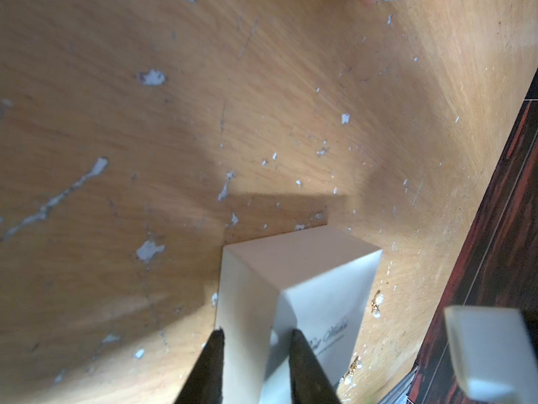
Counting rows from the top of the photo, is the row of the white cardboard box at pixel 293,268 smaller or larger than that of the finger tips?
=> Smaller.
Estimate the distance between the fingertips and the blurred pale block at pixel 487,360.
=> 8.7 cm.
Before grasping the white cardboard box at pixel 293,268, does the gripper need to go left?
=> No.
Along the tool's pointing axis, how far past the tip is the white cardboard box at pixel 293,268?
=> 1.2 cm.
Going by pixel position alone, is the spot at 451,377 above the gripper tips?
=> No.
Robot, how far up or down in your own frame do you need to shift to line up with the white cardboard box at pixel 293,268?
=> Up by 2.2 cm.
